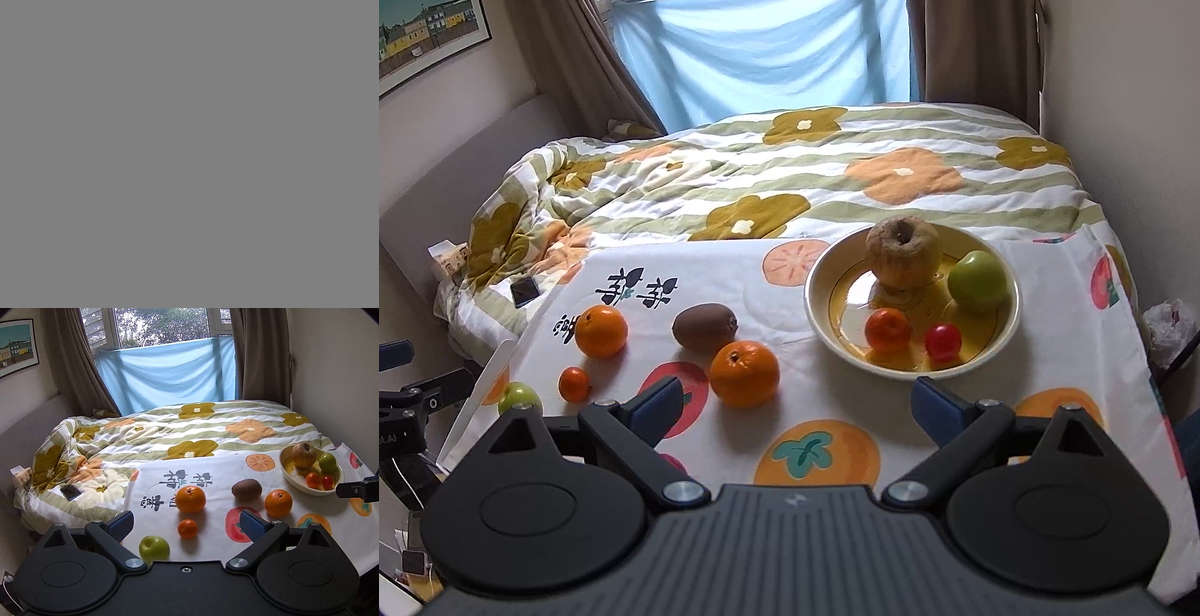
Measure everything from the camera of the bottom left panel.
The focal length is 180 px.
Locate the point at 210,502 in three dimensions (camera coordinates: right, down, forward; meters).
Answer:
(0.053, 0.066, 0.379)

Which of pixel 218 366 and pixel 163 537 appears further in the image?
pixel 218 366

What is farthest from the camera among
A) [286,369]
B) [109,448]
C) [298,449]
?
[286,369]

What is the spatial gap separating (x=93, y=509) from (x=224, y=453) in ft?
2.065

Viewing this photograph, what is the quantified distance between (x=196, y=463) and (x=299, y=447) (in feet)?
0.939

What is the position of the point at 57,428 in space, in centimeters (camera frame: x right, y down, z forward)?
(-78.5, -26.1, 83.7)

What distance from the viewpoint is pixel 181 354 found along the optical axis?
136.4 centimetres

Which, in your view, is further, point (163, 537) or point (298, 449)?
point (298, 449)

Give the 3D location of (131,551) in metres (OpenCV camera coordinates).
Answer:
(-0.105, 0.151, 0.302)

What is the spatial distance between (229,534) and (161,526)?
13.5cm

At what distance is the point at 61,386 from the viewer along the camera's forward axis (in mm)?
1265

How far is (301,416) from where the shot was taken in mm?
1024

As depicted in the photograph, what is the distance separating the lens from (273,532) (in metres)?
0.085

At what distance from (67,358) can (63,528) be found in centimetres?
185.4

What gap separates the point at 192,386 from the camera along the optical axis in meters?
1.560

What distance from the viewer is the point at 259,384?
1.369 metres

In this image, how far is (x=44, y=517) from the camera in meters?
0.626

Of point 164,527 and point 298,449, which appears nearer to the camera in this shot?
point 164,527

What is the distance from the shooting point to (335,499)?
0.314m

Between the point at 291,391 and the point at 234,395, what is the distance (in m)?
0.585

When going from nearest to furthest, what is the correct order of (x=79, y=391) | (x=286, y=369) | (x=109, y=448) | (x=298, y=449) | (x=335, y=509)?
(x=335, y=509)
(x=298, y=449)
(x=109, y=448)
(x=286, y=369)
(x=79, y=391)

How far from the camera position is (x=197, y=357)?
1386 mm

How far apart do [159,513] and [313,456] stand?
0.405 metres
